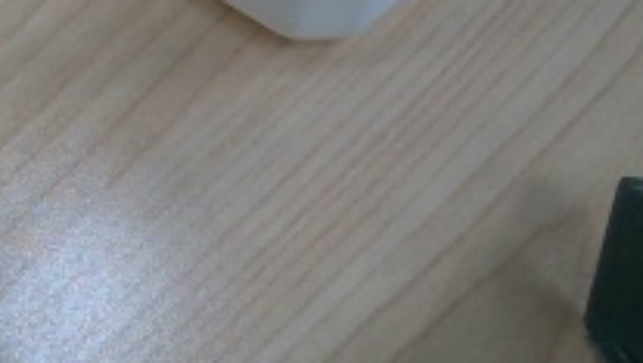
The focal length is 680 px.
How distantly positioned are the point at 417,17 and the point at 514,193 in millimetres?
36

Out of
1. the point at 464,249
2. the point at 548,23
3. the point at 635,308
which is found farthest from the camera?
the point at 548,23

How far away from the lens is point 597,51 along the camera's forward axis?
12.8 centimetres

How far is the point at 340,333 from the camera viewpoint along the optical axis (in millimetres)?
98

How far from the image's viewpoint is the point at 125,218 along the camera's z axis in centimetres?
10.1

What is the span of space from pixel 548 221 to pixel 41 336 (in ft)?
0.259

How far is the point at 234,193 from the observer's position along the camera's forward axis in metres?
0.105

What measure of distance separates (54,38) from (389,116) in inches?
2.32

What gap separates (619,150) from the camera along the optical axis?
119 millimetres

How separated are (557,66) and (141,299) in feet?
0.267

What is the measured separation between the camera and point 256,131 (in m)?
0.110

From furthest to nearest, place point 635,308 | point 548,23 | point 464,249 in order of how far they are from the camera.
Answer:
point 548,23, point 464,249, point 635,308

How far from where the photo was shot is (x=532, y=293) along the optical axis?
0.106 metres

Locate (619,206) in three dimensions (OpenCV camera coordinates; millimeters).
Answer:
(36, 3, 88)

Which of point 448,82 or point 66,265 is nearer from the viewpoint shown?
point 66,265

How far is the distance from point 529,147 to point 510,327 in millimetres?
31

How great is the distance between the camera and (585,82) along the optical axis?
0.408ft

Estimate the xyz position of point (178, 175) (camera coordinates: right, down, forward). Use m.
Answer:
(-0.023, -0.001, 0.105)

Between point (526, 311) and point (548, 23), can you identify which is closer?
point (526, 311)

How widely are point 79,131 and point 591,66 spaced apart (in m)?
0.088

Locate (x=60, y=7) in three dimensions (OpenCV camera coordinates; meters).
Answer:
(-0.046, -0.031, 0.115)

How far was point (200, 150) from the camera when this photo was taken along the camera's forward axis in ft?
0.352

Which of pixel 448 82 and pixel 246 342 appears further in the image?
pixel 448 82
